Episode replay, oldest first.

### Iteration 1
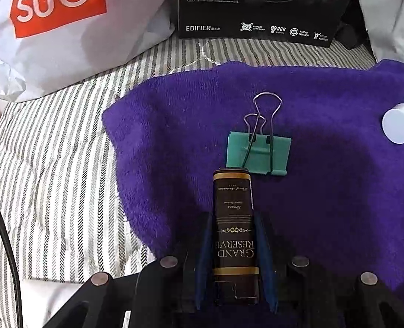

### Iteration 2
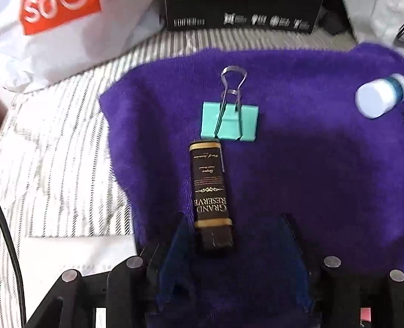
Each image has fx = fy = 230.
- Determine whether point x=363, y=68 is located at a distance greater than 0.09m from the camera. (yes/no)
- Yes
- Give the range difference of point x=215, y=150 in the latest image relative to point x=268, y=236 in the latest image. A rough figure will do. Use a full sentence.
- Relative to point x=268, y=236 in the latest image, point x=215, y=150 in the latest image is further back by 0.02m.
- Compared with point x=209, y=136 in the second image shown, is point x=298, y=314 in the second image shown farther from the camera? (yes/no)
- No
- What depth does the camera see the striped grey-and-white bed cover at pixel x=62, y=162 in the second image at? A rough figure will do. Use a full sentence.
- Seen from the camera, the striped grey-and-white bed cover at pixel x=62, y=162 in the second image lies at a depth of 0.18m.
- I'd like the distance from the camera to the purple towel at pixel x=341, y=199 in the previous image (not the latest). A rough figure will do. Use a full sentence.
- From where the picture was taken, the purple towel at pixel x=341, y=199 in the previous image (not the latest) is about 0.14m away.
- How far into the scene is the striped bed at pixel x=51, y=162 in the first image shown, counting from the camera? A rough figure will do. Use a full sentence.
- The camera depth at the striped bed at pixel x=51, y=162 in the first image shown is 0.16m.
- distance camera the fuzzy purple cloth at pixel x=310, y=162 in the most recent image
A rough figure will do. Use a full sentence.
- Judging by eye, the fuzzy purple cloth at pixel x=310, y=162 in the most recent image is 0.16m from the camera.
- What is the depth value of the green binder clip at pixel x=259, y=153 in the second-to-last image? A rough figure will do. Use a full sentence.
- Looking through the camera, the green binder clip at pixel x=259, y=153 in the second-to-last image is about 0.14m away.
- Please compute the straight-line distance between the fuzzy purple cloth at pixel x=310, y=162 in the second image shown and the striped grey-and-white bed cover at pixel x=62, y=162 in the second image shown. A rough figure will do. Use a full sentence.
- The straight-line distance between the fuzzy purple cloth at pixel x=310, y=162 in the second image shown and the striped grey-and-white bed cover at pixel x=62, y=162 in the second image shown is 0.21m.
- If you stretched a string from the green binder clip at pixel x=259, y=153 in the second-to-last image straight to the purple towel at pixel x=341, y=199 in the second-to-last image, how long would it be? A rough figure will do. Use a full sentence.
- The distance from the green binder clip at pixel x=259, y=153 in the second-to-last image to the purple towel at pixel x=341, y=199 in the second-to-last image is 0.07m.
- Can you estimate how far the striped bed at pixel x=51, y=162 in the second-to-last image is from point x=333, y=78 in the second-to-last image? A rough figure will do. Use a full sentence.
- Taking depth into account, point x=333, y=78 in the second-to-last image and the striped bed at pixel x=51, y=162 in the second-to-last image are 0.26m apart.
